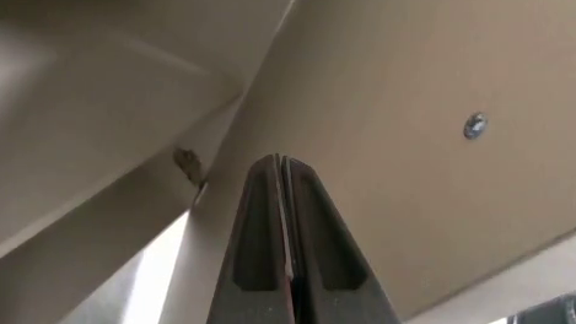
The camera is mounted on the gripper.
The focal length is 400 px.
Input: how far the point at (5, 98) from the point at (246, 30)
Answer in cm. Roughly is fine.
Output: Approx. 26 cm.
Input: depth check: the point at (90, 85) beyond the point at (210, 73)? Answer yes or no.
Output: No.
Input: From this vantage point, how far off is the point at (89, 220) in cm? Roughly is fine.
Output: Approx. 59 cm.
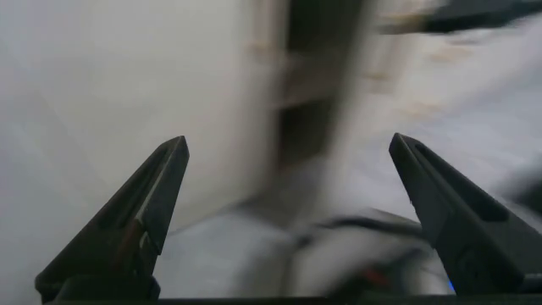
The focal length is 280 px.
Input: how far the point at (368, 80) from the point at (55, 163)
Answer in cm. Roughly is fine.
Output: Approx. 69 cm.
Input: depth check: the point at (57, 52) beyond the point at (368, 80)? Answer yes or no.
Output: No.
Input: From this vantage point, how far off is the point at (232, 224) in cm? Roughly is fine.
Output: Approx. 88 cm.
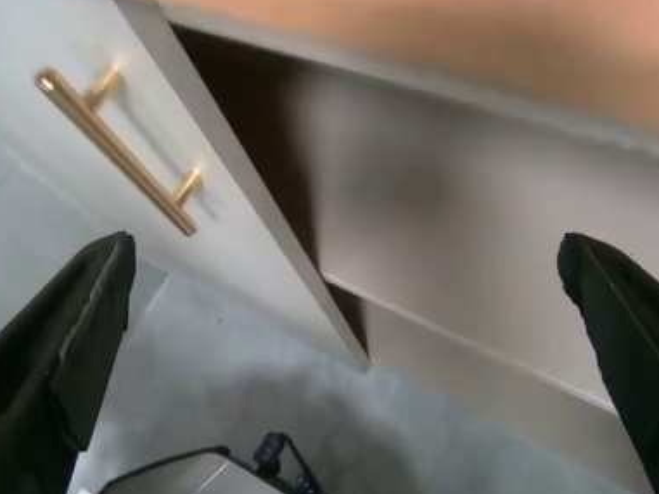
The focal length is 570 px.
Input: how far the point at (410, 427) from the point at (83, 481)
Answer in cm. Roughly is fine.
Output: Approx. 58 cm.
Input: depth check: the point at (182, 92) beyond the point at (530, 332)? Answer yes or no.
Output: No.
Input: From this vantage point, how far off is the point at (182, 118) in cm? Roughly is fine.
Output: Approx. 27 cm.
